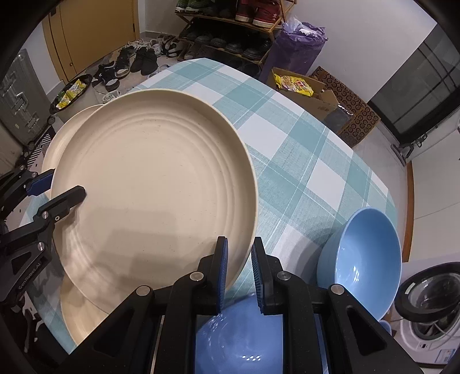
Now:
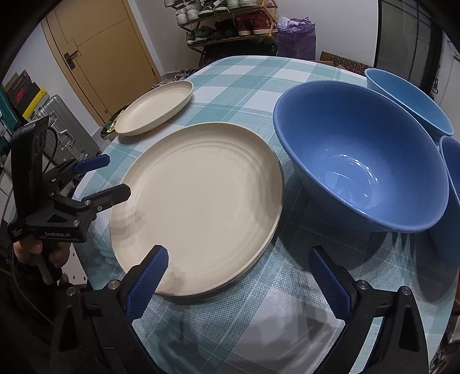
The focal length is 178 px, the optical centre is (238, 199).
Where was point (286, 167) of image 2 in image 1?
hidden
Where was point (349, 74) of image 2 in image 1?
[335, 145]
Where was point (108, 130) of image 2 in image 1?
[59, 105]
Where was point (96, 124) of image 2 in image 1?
[58, 78]
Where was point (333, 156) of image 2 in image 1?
[244, 315]
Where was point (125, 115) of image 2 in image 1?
[54, 146]
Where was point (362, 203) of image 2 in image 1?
[254, 350]
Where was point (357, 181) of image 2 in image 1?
[258, 335]
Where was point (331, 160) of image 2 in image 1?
[242, 318]
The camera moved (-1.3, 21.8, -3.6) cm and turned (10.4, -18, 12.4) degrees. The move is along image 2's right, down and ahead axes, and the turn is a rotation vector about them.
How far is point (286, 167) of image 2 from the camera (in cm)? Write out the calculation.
In image 1: hidden, so can't triangulate
Depth by eye ≈ 19.7 cm
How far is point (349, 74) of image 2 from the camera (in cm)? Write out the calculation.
In image 1: (335, 145)
Lens distortion: too large to triangulate
Depth by eye ≈ 31.4 cm
